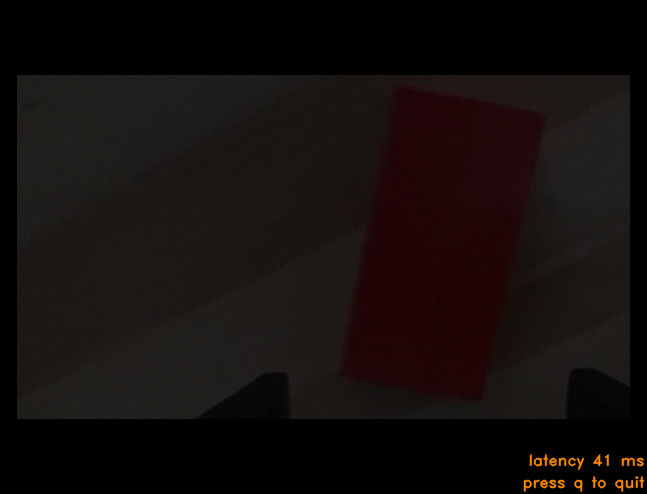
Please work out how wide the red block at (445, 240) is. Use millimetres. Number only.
31
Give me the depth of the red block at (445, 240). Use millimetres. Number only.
135
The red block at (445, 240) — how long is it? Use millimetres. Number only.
61
